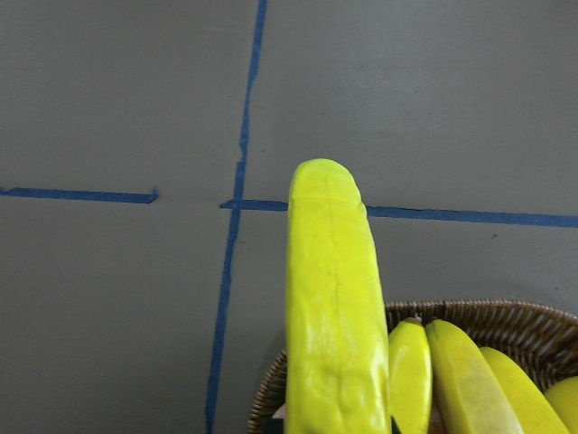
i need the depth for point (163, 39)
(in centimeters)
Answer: The depth is 48.0 centimeters.
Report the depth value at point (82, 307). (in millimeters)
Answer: About 415 millimeters from the camera.
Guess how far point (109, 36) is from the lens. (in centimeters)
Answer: 49.2 centimeters, roughly.
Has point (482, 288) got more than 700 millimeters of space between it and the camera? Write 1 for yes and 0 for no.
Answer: 0
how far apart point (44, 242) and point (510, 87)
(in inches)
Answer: Estimated: 19.6 inches.
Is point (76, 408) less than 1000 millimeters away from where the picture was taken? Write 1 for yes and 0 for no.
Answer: 1
